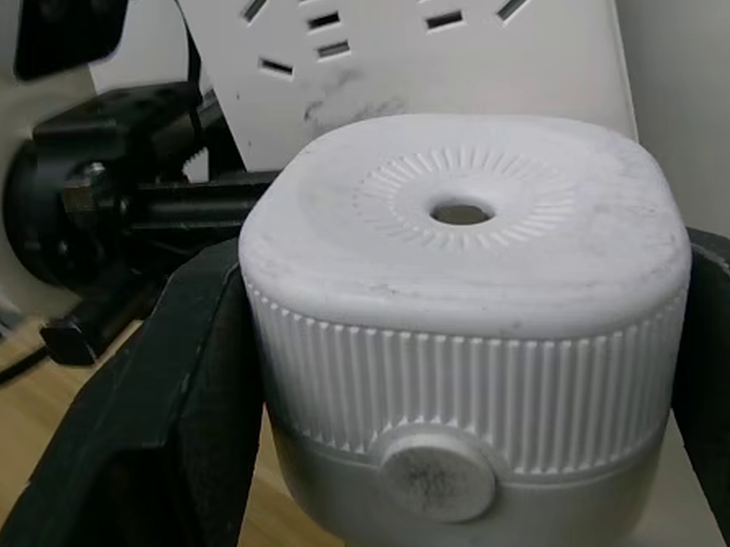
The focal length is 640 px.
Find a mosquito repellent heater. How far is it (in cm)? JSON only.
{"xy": [459, 309], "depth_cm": 6.6}
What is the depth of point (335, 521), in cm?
8.2
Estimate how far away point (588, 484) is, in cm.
7.2
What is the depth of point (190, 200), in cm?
14.0
